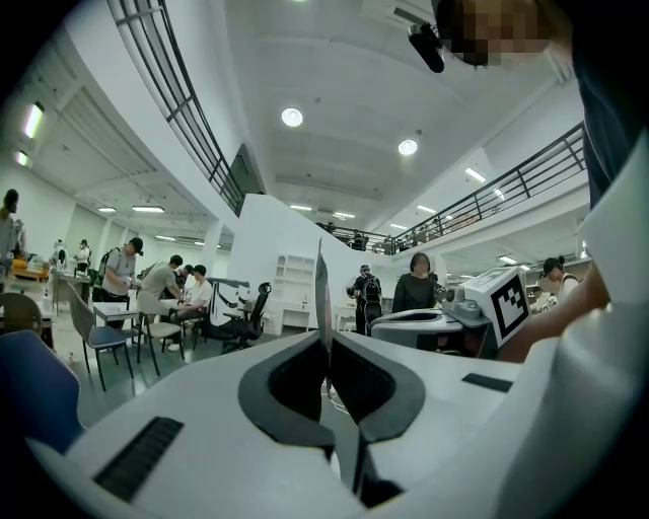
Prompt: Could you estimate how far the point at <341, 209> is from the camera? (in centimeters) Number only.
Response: 953.0

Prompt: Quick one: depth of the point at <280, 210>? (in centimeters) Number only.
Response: 463.0

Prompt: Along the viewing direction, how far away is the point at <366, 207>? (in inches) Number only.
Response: 350.8

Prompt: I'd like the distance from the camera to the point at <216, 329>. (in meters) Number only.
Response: 2.428

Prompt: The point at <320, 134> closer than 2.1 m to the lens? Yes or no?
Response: No.

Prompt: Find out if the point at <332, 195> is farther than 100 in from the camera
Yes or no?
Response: Yes.

